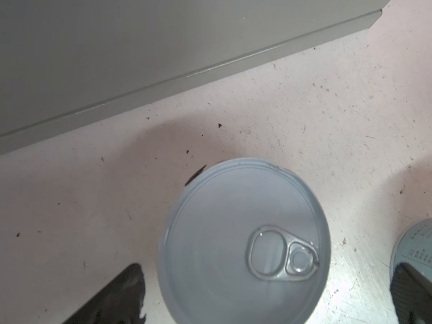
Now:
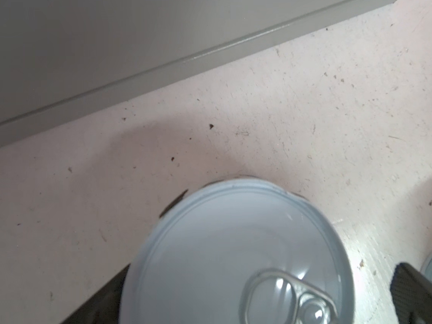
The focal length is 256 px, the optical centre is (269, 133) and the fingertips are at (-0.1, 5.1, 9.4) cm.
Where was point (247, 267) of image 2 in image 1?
[250, 223]
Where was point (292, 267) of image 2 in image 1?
[284, 223]
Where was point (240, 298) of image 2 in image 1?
[245, 247]
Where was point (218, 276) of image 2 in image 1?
[229, 229]
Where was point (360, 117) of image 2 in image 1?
[342, 120]
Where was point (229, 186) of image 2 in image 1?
[236, 163]
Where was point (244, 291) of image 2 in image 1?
[248, 241]
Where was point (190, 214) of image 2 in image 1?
[208, 184]
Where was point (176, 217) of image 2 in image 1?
[198, 185]
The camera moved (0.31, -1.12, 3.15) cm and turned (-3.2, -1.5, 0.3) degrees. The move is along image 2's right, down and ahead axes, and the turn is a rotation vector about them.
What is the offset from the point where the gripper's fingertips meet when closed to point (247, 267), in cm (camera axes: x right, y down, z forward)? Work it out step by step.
In image 1: (250, 223)
Lens distortion: small
With the camera's turn undone = (250, 223) rotated by (3.2, 1.5, -0.3) degrees = (257, 207)
Parallax in y = 207 - 267 = -60 px
Pixels from centre = 207 - 133 = 74 px
Depth = (focal length * move down - pixels from centre * move ahead) / parallax = (256 * (-1.12) - 74 * 3.15) / (-60) = (-286.72 - 233.1) / (-60) = -519.82 / (-60) = 8.7 cm
Right of the camera: about -0.7 cm
Down from the camera: about 4.2 cm
From the fingertips = (right, down, depth) - fingertips = (-0.7, 4.2, 8.7) - (-0.1, 5.1, 9.4) = (-0.6, -0.9, -0.7) cm
Would the fingertips close on that exact spot? maybe
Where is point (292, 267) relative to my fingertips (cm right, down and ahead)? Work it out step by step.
In image 1: (284, 223)
Lens distortion: small
With the camera's turn undone = (284, 223) rotated by (3.2, 1.5, -0.3) degrees = (291, 207)
Parallax in y = 207 - 267 = -60 px
Pixels from centre = 207 - 133 = 74 px
Depth = (focal length * move down - pixels from centre * move ahead) / parallax = (256 * (-1.12) - 74 * 3.15) / (-60) = (-286.72 - 233.1) / (-60) = -519.82 / (-60) = 8.7 cm
Right of the camera: about 0.8 cm
Down from the camera: about 4.2 cm
From the fingertips = (right, down, depth) - fingertips = (0.8, 4.2, 8.7) - (-0.1, 5.1, 9.4) = (0.9, -0.9, -0.7) cm
Would the fingertips close on that exact spot? maybe
